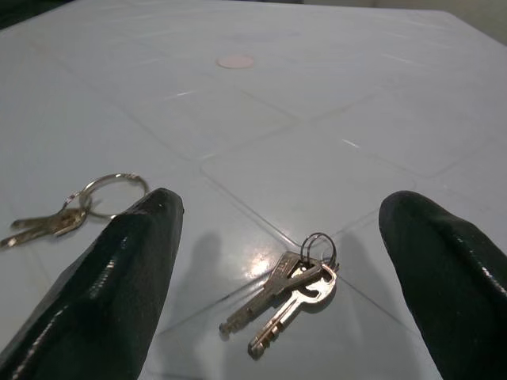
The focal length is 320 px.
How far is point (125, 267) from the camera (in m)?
0.063
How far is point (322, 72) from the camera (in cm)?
36.8
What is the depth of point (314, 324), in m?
0.139
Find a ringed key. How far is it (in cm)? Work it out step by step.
Pixel: (322, 286)
Endpoints: (248, 351), (334, 271)
Size in the image = √((334 - 248)² + (351 - 271)²) = 117 px
Actual size ≈ 5.5 cm
Depth = focal length × actual size / size in the image = 320 × 5.5 / 117 = 15.0 cm
